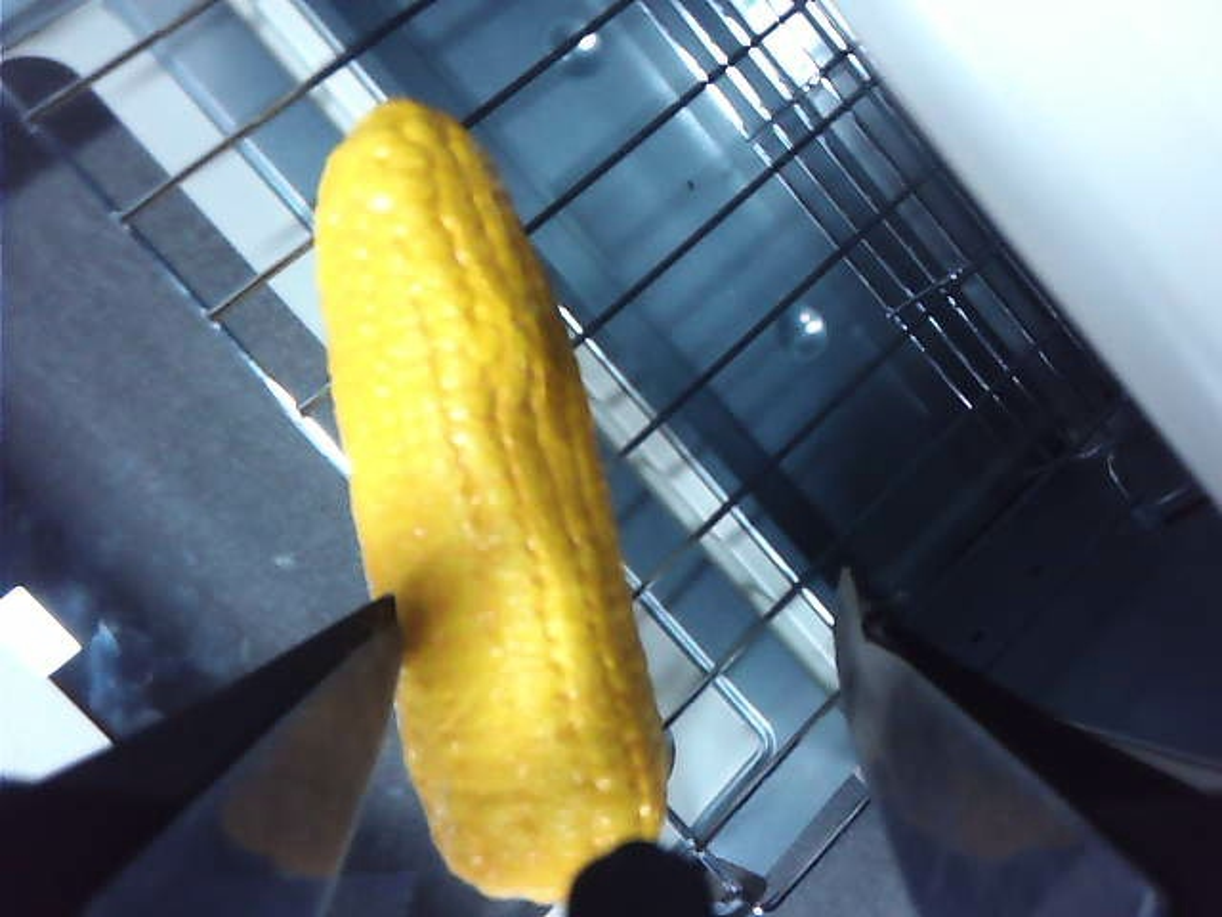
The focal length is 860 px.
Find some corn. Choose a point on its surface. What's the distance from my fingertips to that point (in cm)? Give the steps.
Where the fingertips would meet: pixel (625, 621), depth ≈ 13.4 cm
Corn: pixel (485, 575), depth ≈ 11.7 cm
Ahead = object depth - fingertip depth = 11.7 - 13.4 = -1.7 cm
Right of the fingertips ≈ -1.9 cm
Down from the fingertips ≈ -1.0 cm
Straight-line distance = sqrt(ahead^2 + right^2 + down^2) = sqrt((-1.7)^2 + (-1.9)^2 + (-1.0)^2) = 2.7 cm
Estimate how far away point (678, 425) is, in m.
0.261
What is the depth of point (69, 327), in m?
0.218
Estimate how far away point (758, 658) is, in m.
0.261
